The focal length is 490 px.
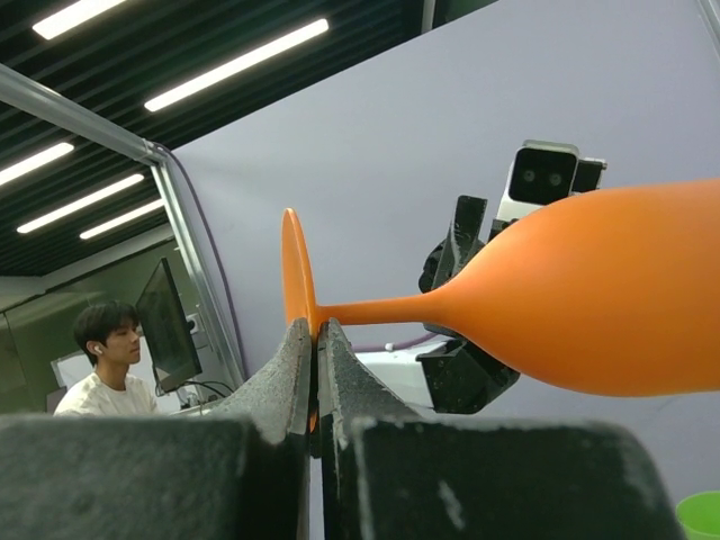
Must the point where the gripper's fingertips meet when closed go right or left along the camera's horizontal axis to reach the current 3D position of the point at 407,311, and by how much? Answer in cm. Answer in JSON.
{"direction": "right", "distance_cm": 3.0}

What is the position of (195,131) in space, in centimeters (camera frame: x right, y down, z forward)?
(-113.4, -95.2, 325.4)

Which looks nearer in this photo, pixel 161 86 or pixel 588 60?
pixel 588 60

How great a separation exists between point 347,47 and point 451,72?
2.40 meters

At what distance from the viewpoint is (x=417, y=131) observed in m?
0.91

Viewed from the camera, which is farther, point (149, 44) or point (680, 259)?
point (149, 44)

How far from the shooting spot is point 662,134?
86.7cm

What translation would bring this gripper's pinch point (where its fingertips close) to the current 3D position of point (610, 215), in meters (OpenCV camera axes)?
(0.099, -0.036, 0.024)

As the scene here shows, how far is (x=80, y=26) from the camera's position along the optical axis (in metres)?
1.96

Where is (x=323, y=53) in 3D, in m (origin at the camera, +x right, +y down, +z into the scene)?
(-0.231, -1.339, 2.996)

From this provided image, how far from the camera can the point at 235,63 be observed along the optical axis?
2.59m

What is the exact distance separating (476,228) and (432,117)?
61.9 centimetres

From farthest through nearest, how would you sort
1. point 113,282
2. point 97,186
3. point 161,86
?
point 113,282 > point 97,186 > point 161,86

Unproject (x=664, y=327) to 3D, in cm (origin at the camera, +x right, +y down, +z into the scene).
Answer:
(9.4, 1.8, 15.8)

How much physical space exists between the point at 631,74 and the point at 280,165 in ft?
2.09

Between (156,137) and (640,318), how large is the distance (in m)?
3.42

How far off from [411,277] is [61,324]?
15.032 feet

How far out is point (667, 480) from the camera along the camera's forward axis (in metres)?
0.87

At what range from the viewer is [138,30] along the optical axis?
6.994 ft

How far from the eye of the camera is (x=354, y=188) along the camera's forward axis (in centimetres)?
91.9

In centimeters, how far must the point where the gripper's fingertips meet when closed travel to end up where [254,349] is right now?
83.2

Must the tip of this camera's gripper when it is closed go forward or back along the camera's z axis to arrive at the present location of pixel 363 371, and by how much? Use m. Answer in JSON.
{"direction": "back", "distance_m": 0.050}

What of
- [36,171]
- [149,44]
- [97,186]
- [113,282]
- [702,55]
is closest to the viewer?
[702,55]

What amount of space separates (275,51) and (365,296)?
2.16m

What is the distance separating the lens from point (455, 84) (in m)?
0.90

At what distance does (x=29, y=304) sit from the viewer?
442.6 centimetres

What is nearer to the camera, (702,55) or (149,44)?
(702,55)
